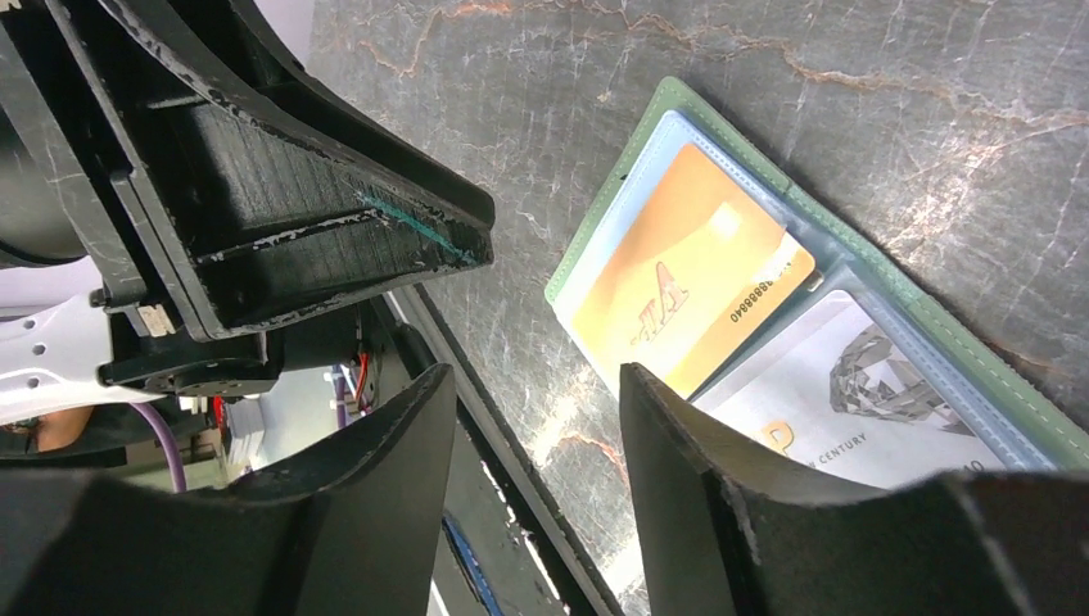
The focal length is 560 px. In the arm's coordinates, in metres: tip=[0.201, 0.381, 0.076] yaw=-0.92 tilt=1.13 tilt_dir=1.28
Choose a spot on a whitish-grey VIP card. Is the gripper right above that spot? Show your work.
Whitish-grey VIP card: pixel (826, 397)
Spot straight below the gripper: (673, 353)
Offset right in the picture ≈ 0.051 m
Offset up in the picture ≈ -0.006 m
Picture right, in the arm's axes = (cos(yaw), sin(yaw)) = (cos(-0.92), sin(-0.92)) = (0.606, -0.796)
Picture up, in the arm's axes = (-sin(yaw), cos(yaw)) = (0.796, 0.606)
Move = offset right * picture right + offset up * picture up = 0.051 * (0.606, -0.796) + (-0.006) * (0.796, 0.606) = (0.026, -0.044) m
New position = tip + move = (0.201, 0.381) + (0.026, -0.044) = (0.227, 0.337) m
Distance to move = sqrt(0.026^2 + (-0.044)^2) = 0.051 m
Lined up (within 0.02 m)? 0.051 >= 0.02, so no
